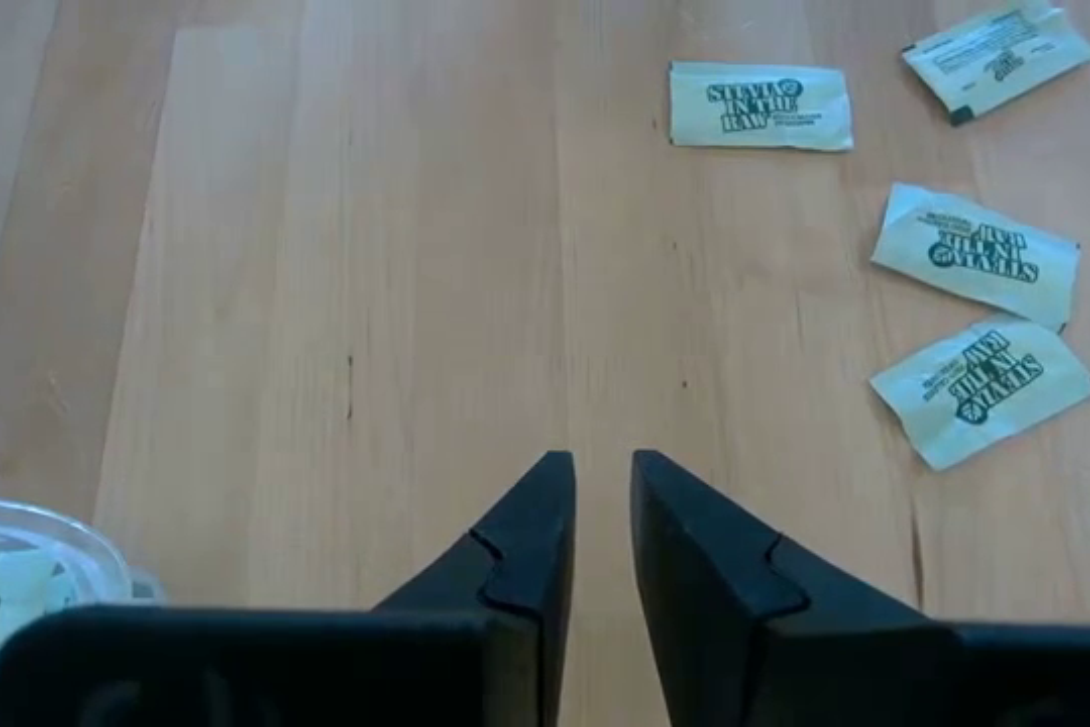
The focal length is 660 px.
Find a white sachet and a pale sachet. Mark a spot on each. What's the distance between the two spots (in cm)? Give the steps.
White sachet: pixel (951, 243), depth ≈ 21.1 cm
Pale sachet: pixel (741, 104), depth ≈ 22.9 cm
Difference in the image plane ≈ 8.2 cm
Depth difference = 22.9 − 21.1 = 1.8 cm
Total distance = √(difference in the image plane² + depth difference²) = √(8.2² + 1.8²) = 8.4 cm
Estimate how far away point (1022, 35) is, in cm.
23.5
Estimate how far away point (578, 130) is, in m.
0.228
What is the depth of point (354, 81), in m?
0.235
